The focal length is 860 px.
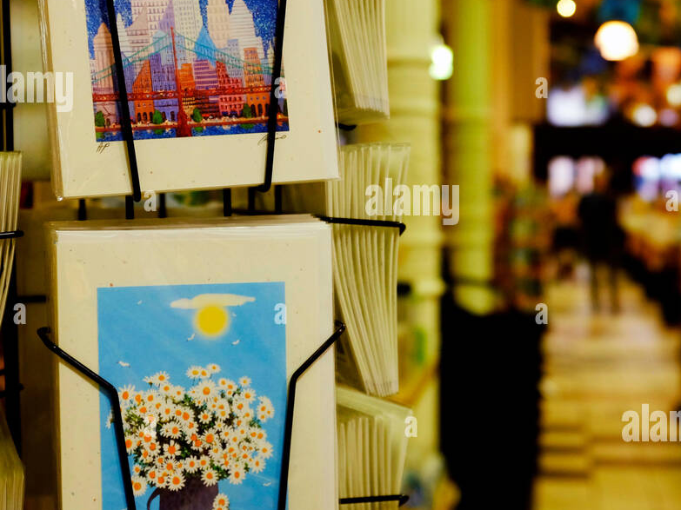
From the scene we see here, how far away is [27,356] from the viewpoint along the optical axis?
0.93 meters

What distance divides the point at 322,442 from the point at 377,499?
0.11 metres

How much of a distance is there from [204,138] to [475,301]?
12.6ft

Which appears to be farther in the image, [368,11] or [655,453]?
[655,453]

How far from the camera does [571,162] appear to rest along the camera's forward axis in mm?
14664

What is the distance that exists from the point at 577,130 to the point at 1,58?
564 inches

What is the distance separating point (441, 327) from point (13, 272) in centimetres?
157

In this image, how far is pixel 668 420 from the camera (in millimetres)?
5277

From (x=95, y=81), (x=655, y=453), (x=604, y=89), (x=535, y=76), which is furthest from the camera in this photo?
(x=604, y=89)

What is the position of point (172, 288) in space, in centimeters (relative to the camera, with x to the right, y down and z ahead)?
(-14, 3, 76)

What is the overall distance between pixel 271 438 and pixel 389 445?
130mm

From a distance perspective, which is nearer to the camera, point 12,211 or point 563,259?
point 12,211

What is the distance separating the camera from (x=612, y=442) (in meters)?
5.18

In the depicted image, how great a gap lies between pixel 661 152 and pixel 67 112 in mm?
14357

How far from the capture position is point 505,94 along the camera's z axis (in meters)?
10.7

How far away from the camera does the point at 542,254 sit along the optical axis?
8.26m

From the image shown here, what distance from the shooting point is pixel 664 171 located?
14010 mm

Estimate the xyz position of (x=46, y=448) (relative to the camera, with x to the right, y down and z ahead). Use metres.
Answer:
(-0.31, 0.20, 0.94)

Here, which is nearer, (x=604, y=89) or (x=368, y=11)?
(x=368, y=11)

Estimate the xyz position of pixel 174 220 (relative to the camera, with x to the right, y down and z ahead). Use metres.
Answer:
(-0.16, -0.03, 0.86)

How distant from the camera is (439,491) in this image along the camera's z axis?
8.22 ft

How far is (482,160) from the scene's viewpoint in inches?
191

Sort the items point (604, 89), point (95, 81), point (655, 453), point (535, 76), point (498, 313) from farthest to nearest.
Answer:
point (604, 89)
point (535, 76)
point (655, 453)
point (498, 313)
point (95, 81)
